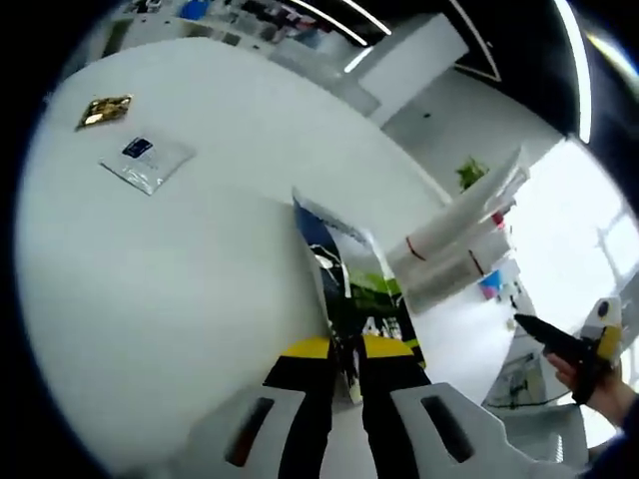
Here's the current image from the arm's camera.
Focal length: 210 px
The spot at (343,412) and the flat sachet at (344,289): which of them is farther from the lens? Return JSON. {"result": "flat sachet at (344,289)"}
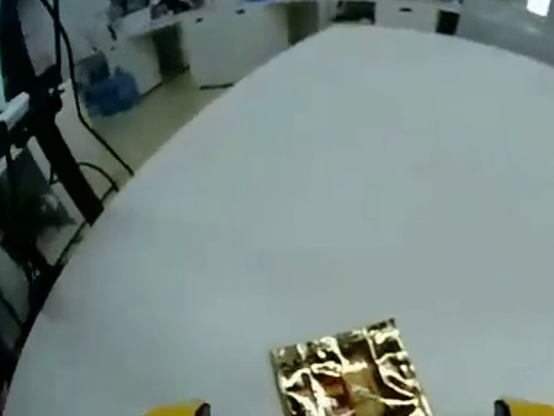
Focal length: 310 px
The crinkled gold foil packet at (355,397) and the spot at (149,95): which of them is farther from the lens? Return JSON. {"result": "spot at (149,95)"}
